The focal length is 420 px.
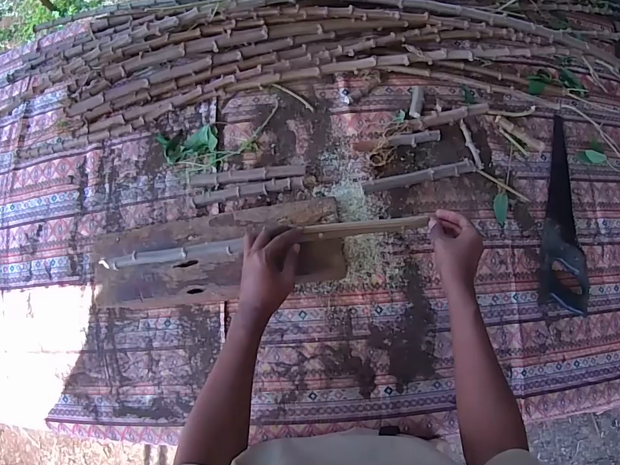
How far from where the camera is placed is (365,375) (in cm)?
59.7

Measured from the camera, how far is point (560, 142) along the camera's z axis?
0.667 m

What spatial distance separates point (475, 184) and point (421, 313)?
237 millimetres

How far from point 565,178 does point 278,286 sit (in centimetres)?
54.4

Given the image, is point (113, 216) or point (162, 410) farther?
point (113, 216)

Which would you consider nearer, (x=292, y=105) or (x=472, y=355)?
(x=472, y=355)

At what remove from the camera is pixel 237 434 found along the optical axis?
16.46 inches

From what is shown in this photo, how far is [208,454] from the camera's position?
0.372 metres

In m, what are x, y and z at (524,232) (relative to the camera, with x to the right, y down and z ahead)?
(0.363, -0.005, 0.636)

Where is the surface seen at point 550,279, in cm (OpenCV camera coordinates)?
(40.5, 7.1, 60.9)

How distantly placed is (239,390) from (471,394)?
0.269 metres

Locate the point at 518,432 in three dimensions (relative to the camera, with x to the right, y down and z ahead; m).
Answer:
(0.225, 0.212, 0.367)

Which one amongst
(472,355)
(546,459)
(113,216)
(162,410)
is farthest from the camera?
(546,459)

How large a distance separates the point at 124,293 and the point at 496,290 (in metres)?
0.604

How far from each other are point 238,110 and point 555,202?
578 millimetres

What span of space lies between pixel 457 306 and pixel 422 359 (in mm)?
149

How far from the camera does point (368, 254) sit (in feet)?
2.091

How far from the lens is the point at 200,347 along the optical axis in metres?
0.621

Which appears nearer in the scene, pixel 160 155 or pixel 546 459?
pixel 160 155

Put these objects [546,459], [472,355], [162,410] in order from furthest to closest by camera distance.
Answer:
[546,459] → [162,410] → [472,355]

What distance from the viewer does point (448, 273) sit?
1.707ft

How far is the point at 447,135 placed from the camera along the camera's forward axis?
666 millimetres

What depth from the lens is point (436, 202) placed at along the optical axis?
0.652 meters
